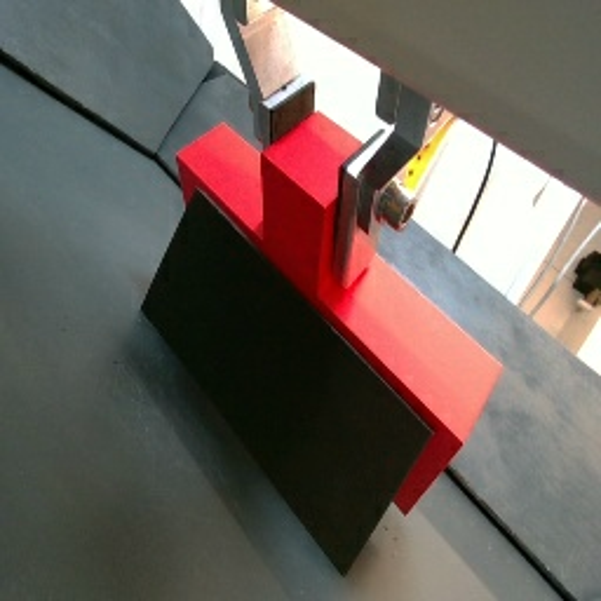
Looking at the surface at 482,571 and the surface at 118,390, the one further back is the surface at 482,571.
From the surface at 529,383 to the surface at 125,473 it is 40.2 centimetres.
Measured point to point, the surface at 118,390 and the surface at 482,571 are 21.6 centimetres apart.
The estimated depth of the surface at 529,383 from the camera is 37.5 centimetres.
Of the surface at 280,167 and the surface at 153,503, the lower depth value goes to the surface at 153,503.
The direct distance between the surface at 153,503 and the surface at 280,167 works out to 8.5 centimetres.
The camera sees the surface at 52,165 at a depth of 22.3 centimetres.
